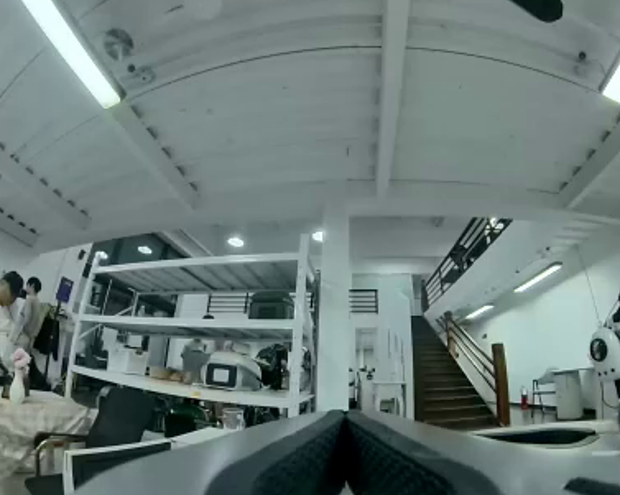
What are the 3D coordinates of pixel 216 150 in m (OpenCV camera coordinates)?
(-0.794, -0.832, 2.068)

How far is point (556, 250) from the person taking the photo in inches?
109.73

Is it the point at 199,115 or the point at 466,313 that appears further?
the point at 466,313

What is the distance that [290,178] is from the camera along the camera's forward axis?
2325 mm

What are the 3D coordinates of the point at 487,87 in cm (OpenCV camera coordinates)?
(112.4, -112.5, 131.5)

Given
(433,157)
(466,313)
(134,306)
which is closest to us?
(433,157)

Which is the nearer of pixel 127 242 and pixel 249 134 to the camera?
pixel 249 134

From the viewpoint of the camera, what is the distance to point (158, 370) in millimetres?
1665

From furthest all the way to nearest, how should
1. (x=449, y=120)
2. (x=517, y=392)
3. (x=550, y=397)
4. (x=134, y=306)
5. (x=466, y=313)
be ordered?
(x=466, y=313) > (x=517, y=392) > (x=550, y=397) > (x=134, y=306) > (x=449, y=120)

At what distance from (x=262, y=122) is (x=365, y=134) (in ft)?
2.538

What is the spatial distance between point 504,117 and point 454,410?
3786mm

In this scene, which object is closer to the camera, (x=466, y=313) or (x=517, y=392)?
(x=517, y=392)

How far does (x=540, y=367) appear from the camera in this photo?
9.423 ft

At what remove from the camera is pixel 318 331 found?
167.3cm

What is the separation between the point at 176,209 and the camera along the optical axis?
2656 millimetres

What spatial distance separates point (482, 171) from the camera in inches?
75.98

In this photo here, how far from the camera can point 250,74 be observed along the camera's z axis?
4.908 ft

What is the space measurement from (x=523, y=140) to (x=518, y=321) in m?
3.919

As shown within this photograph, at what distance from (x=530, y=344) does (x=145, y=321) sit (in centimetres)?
554.6

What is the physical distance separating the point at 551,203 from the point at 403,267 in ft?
14.171

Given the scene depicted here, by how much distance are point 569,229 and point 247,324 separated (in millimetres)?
3959

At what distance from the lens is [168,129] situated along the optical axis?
73.07 inches

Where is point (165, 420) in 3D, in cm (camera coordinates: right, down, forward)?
(-102.0, 110.8, 132.4)
